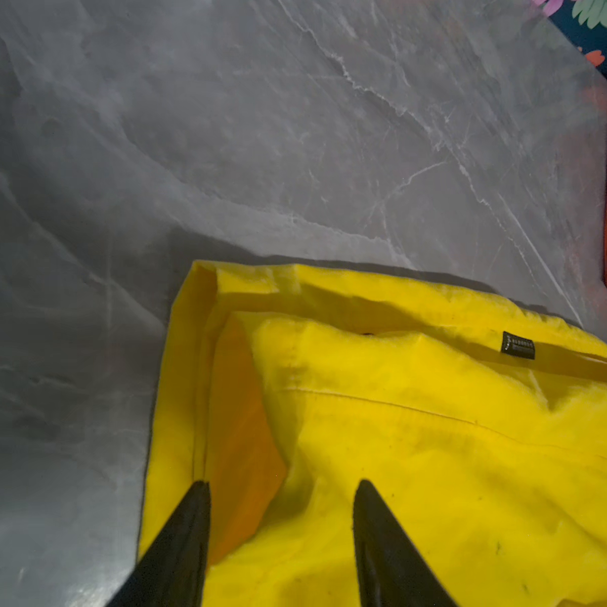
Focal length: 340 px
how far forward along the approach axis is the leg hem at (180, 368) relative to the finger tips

The leg hem at (180, 368) is 0.046 m ahead.

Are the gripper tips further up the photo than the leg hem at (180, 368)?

No.

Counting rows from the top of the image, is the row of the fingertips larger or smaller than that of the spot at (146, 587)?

The row number is smaller for the fingertips.

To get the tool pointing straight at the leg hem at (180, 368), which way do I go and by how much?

0.038 m to the left and 0.010 m up should do it.

